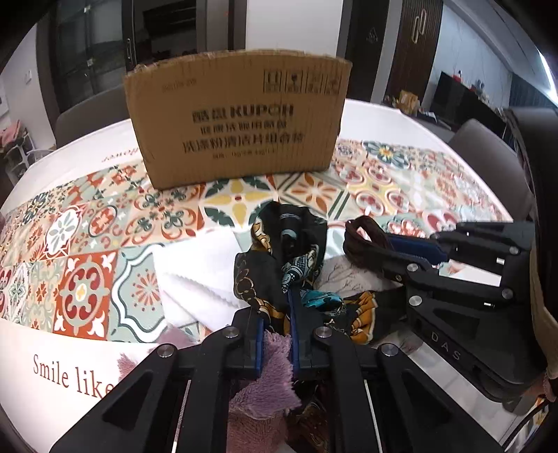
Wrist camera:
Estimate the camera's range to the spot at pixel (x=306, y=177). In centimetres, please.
roughly 26.7 centimetres
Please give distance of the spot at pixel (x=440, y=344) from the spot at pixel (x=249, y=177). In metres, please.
roughly 0.254 metres
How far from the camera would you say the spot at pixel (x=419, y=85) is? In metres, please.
roughly 1.741 metres
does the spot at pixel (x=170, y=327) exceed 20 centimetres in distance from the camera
no
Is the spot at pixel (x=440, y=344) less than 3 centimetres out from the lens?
no
